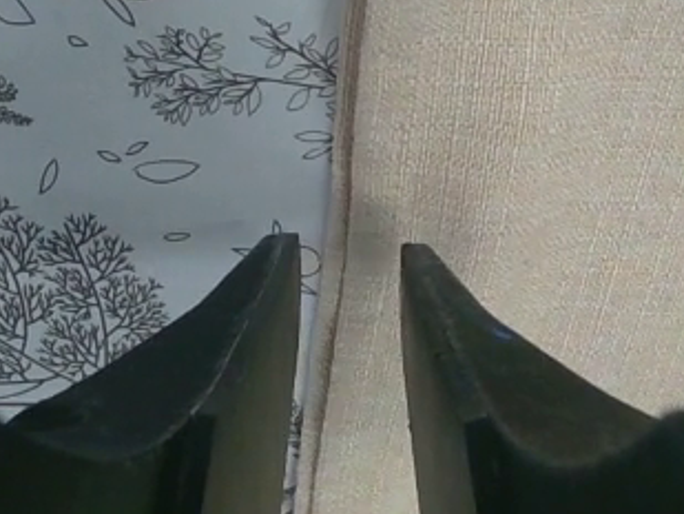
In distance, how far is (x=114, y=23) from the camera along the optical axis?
14.1 centimetres

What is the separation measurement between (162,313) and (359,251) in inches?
1.61

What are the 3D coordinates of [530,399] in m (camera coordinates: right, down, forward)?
(0.017, 0.013, 0.082)

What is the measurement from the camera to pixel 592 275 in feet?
0.582

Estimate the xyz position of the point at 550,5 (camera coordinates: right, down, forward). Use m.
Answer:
(0.036, -0.043, 0.146)

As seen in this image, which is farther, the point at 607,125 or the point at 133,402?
the point at 607,125

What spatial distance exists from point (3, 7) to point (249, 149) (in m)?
0.047

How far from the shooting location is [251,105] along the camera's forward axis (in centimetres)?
15.1

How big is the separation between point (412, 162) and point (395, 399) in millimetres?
57

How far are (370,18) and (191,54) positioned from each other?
3.1 centimetres

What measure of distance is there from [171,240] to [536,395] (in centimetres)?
9.7

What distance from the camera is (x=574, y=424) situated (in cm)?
7.5

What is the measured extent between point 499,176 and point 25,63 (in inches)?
3.41

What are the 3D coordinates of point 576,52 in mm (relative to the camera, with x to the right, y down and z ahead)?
(42, -36, 151)

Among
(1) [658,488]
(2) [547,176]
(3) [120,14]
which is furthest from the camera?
(2) [547,176]

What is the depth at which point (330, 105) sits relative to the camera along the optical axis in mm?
153

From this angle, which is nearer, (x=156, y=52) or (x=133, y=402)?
(x=133, y=402)

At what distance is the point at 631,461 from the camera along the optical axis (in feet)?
0.108

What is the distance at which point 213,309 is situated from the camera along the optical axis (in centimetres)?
10.9

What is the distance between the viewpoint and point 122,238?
0.164 m

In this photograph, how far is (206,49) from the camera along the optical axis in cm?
14.5

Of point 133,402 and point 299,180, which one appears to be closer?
point 133,402

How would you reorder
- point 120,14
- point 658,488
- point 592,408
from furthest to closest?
point 120,14 > point 592,408 > point 658,488
